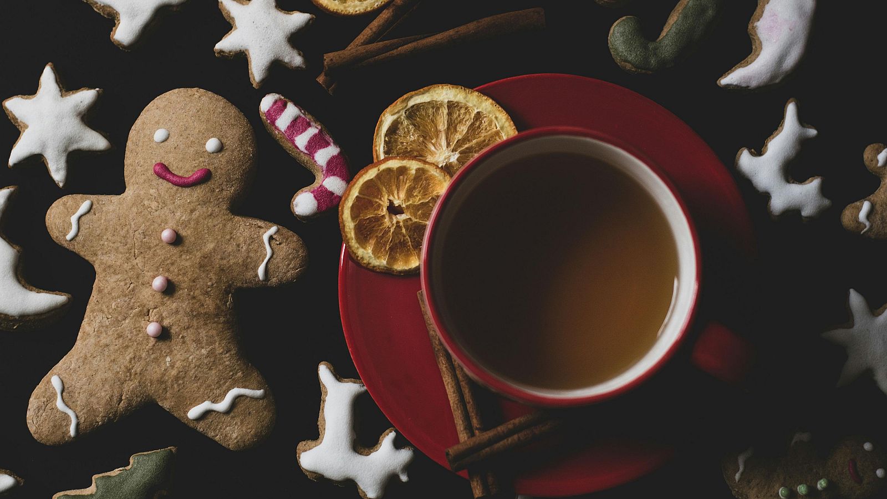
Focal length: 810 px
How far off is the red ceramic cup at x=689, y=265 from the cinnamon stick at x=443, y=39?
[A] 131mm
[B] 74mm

A

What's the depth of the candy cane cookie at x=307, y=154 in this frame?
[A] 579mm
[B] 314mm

B

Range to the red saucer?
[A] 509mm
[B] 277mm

B

